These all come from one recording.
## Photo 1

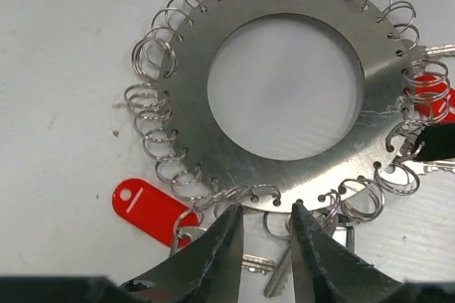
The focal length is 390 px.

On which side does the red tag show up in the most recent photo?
left
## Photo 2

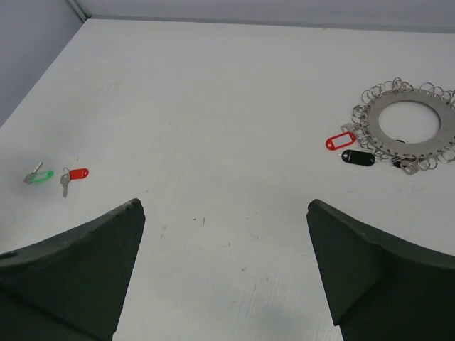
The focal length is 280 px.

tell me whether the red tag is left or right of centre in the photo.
right
